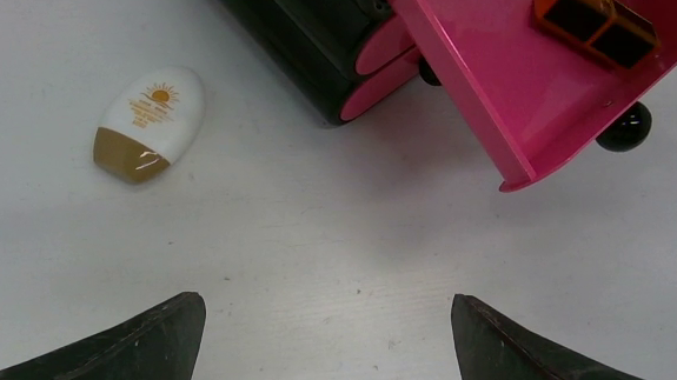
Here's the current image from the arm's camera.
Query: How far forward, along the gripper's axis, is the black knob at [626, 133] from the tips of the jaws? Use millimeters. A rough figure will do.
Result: 142 millimeters
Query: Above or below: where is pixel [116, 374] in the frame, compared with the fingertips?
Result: below
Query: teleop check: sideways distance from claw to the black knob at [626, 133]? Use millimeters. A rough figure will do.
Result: right 170 millimeters
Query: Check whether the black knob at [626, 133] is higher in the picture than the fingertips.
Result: yes
